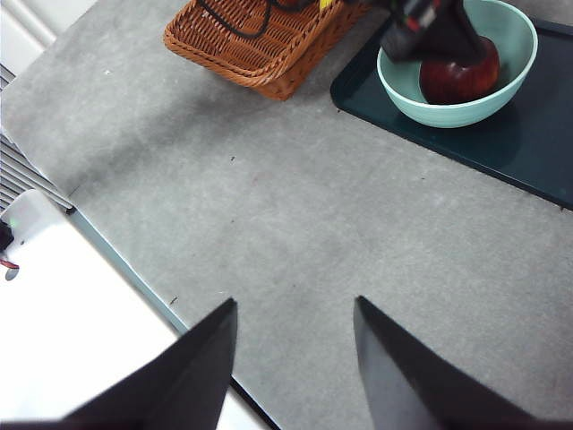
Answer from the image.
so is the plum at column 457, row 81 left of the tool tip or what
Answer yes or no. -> no
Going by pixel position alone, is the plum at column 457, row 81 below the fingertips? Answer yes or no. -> No.
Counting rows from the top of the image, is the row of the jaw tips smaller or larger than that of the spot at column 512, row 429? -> Smaller.
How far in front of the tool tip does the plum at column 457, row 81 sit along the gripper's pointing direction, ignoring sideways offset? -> 233 mm forward.
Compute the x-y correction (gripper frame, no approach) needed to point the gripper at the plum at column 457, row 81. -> 129 mm right, 54 mm up.
